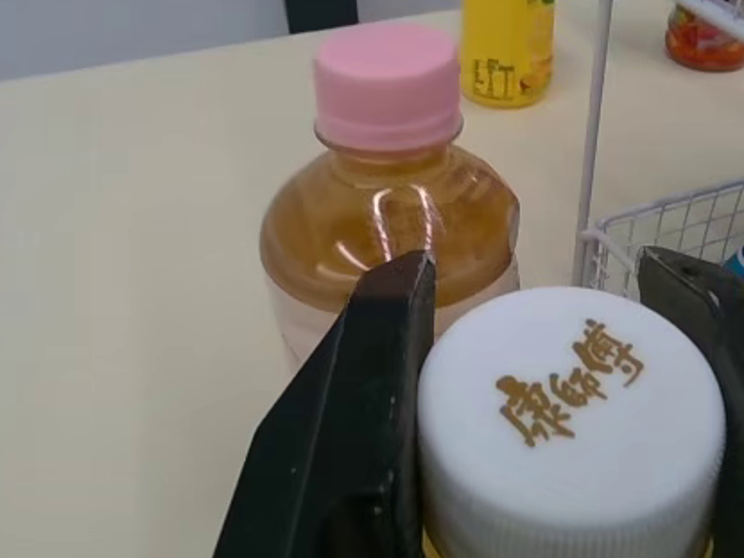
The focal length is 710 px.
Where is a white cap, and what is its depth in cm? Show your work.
Location: (574, 447)
Edges: (423, 460), (721, 460)
Size in pixels = 721 − 423 = 298 px
Real size ≈ 2.8 cm
Distance = focal length × real size ÷ size in pixels = 710 × 2.8 ÷ 298 = 6.7 cm
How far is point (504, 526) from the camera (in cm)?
6.2
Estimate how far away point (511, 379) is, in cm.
7.1
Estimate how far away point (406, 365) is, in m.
0.070
